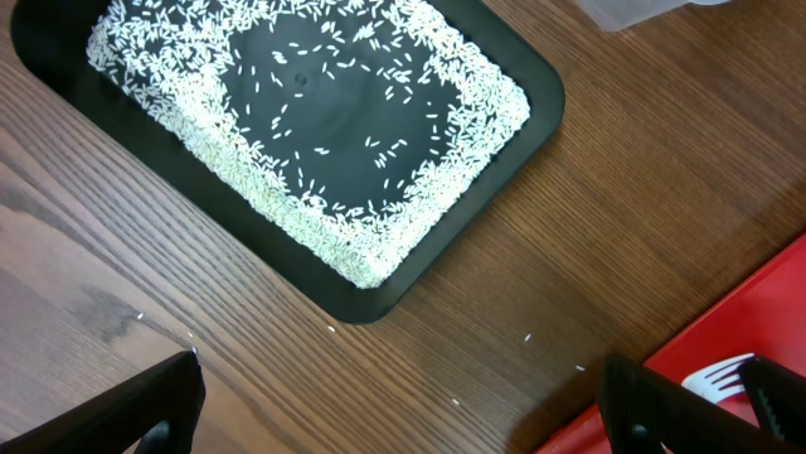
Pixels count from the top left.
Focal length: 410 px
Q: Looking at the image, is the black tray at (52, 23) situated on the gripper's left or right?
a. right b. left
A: b
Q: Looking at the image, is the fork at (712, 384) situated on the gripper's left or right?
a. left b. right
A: b
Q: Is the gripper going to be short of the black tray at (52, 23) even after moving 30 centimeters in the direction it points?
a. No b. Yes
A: a
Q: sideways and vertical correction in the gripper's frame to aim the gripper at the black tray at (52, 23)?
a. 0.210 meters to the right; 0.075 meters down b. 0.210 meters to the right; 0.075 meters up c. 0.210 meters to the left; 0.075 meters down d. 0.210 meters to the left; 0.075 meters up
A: d
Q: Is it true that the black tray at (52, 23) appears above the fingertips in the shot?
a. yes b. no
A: a
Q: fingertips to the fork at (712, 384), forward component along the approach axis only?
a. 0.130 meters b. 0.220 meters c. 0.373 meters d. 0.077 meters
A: a
